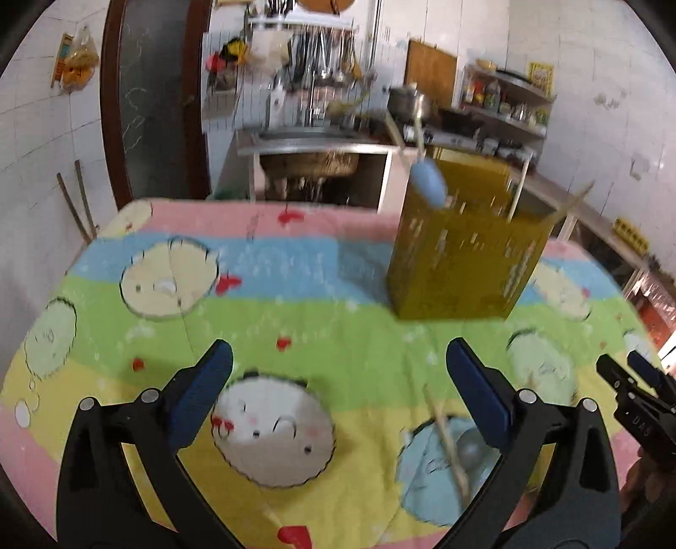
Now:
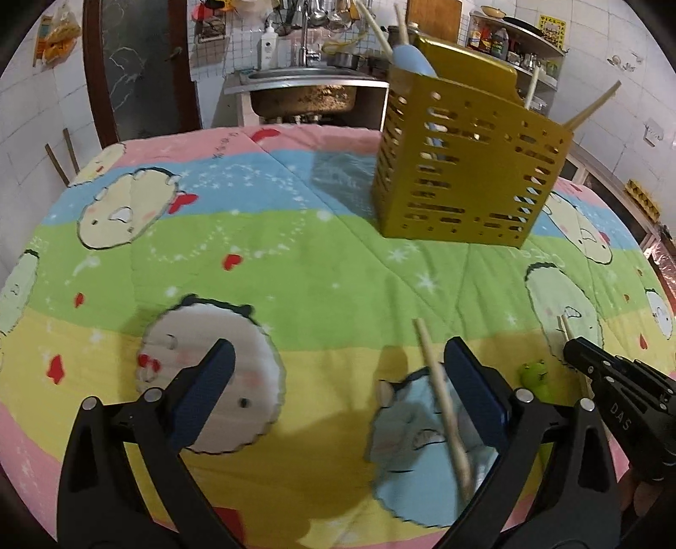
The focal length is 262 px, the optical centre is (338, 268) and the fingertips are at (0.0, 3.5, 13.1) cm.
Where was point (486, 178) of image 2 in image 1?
[479, 273]
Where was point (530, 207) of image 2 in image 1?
[514, 288]
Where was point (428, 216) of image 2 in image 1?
[433, 304]
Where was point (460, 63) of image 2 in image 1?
[463, 172]
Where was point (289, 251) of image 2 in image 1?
[328, 336]
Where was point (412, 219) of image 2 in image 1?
[421, 307]
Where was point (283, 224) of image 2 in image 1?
[321, 313]
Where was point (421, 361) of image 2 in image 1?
[429, 413]
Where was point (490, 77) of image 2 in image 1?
[487, 179]
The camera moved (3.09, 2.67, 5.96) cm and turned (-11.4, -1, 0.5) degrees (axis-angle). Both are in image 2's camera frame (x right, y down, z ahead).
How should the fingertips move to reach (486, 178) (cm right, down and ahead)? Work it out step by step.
Match in image 1: (479, 273)
Lens distortion: too large to triangulate
Depth ~ 16.5 cm
Right of the camera ~ 11.1 cm
Down from the camera ~ -6.8 cm
From the fingertips = (right, down, depth) - fingertips = (11.1, -6.8, 16.5) - (0.0, 3.5, 13.1) = (11.1, -10.3, 3.4) cm
If I closed now, would that point be between the fingertips? no
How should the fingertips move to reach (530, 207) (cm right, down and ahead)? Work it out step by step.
Match in image 1: (514, 288)
Lens distortion: too large to triangulate
Depth ~ 18.2 cm
Right of the camera ~ 17.1 cm
Down from the camera ~ -5.4 cm
From the fingertips = (right, down, depth) - fingertips = (17.1, -5.4, 18.2) - (0.0, 3.5, 13.1) = (17.1, -8.9, 5.1) cm
If I closed now, would that point be between the fingertips? no
